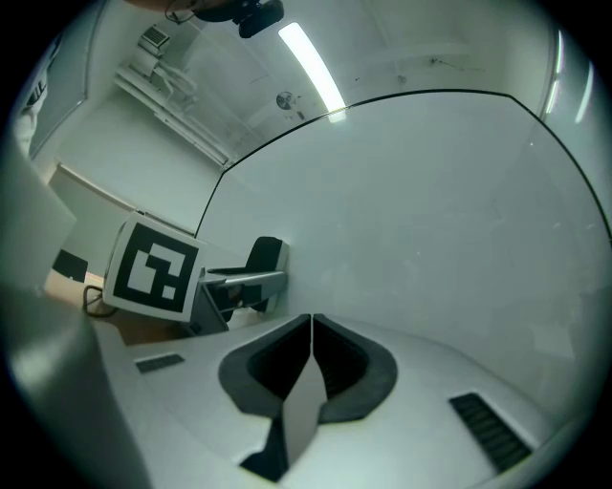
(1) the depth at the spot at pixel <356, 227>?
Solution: 18.7 cm
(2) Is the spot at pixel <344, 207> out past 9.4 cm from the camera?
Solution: yep
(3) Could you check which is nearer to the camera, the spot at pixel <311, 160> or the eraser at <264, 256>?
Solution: the eraser at <264, 256>
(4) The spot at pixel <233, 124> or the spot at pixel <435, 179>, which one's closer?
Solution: the spot at pixel <435, 179>
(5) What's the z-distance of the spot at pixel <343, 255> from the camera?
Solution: 18.2 cm
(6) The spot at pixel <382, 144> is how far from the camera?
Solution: 21.4 cm
